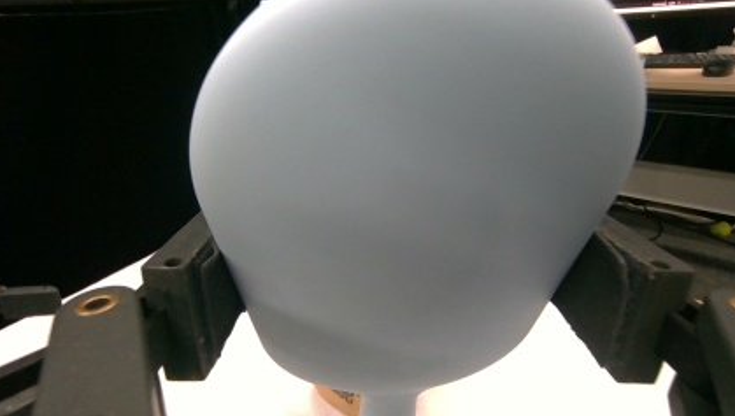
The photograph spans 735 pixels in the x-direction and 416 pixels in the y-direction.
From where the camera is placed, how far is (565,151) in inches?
2.30

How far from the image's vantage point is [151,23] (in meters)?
1.08

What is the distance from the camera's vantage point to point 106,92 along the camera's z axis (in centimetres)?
101.6

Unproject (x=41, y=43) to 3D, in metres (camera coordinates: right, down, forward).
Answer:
(-0.762, -0.386, 0.881)

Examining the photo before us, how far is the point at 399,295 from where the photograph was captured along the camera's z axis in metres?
0.07

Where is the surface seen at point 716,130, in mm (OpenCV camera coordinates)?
(1161, -257, 1264)

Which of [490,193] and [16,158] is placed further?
[16,158]

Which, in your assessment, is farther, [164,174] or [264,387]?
[164,174]

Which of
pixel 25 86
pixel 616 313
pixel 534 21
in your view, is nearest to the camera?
pixel 534 21

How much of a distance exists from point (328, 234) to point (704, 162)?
171.4cm

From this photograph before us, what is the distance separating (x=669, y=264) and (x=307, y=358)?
7.3 centimetres

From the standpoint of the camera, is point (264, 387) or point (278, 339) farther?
point (264, 387)

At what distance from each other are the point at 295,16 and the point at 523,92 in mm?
34

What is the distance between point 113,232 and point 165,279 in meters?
1.26

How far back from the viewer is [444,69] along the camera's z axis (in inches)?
2.07

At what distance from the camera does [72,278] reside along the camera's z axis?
1.04m

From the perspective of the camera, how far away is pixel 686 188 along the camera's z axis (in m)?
1.35

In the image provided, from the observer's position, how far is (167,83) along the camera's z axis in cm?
115.5

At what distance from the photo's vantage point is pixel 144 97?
1.11m

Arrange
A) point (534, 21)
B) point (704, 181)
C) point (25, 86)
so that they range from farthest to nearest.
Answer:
1. point (704, 181)
2. point (25, 86)
3. point (534, 21)

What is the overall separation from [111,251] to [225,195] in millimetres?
1287

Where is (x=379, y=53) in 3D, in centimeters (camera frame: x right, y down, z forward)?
(0.2, -2.1, 5.2)
